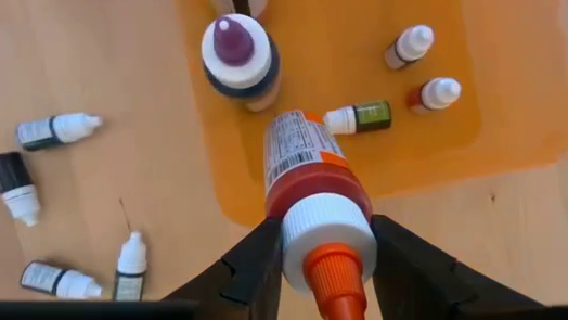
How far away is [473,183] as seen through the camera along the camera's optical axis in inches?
9.30

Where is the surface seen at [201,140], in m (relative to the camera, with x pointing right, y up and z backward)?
(-0.055, 0.013, -0.236)

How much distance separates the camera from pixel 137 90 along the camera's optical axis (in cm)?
23.5

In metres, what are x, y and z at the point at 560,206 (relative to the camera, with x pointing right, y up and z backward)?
(0.194, -0.033, -0.236)

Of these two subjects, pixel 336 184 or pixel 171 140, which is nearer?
pixel 336 184

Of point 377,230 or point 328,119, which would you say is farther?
point 328,119

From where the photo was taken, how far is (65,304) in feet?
0.117

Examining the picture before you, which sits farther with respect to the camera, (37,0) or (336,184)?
(37,0)

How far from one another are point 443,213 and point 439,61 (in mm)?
103

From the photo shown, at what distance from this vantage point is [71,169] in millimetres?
237

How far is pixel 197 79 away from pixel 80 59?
0.254ft

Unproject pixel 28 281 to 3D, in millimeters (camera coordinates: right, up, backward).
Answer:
(-160, -76, -220)

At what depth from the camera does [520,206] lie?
0.237 metres

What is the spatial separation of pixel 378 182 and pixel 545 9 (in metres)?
0.162

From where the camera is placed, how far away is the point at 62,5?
0.233 metres

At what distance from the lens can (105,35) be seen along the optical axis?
234mm

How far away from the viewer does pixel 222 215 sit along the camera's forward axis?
0.238 metres

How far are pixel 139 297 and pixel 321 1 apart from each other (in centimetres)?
22.7

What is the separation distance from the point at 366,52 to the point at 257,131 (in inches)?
3.54

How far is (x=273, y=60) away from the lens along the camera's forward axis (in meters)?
0.156

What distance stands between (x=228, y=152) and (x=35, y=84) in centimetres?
13.4
